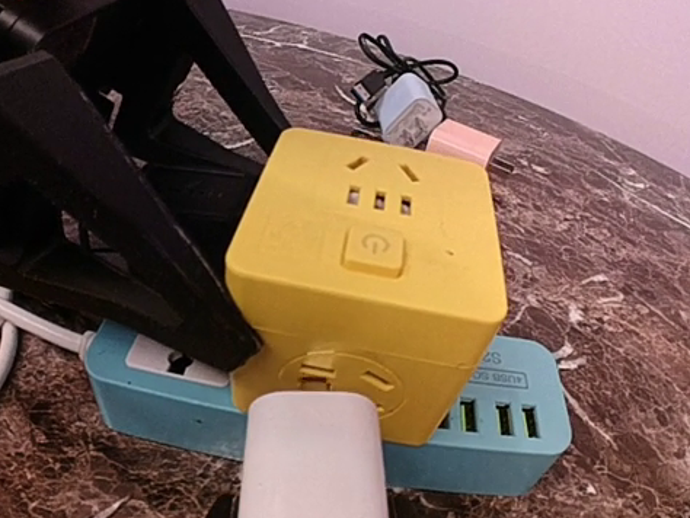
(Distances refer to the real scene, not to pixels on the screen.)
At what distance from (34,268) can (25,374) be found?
8.2 cm

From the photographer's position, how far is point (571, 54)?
1.592 feet

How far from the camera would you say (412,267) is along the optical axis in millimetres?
103

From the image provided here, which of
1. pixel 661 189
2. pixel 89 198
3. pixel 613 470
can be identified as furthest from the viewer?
pixel 661 189

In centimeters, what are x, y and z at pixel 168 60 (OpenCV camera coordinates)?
(-5.5, -6.3, 14.3)

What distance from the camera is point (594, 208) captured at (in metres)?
0.333

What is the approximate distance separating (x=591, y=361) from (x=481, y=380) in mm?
97

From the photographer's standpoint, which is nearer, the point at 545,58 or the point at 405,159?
the point at 405,159

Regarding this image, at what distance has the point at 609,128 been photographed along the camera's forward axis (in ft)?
1.636

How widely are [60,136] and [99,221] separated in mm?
19

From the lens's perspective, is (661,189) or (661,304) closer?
(661,304)

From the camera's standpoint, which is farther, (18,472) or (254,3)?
(254,3)

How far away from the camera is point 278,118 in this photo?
0.473 ft

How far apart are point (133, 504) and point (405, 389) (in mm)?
96

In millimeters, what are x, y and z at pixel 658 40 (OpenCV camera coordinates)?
(334, -230, 423)

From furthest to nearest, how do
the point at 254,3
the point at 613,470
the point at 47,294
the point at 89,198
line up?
the point at 254,3 → the point at 613,470 → the point at 47,294 → the point at 89,198

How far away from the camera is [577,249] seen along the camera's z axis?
0.944ft

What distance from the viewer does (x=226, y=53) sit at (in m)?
0.136

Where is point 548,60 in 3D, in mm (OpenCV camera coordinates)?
(231, -223, 502)

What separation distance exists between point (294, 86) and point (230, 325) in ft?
1.185

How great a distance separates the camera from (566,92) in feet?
1.666

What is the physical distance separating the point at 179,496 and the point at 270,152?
112 mm

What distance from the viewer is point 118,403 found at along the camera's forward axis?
138mm
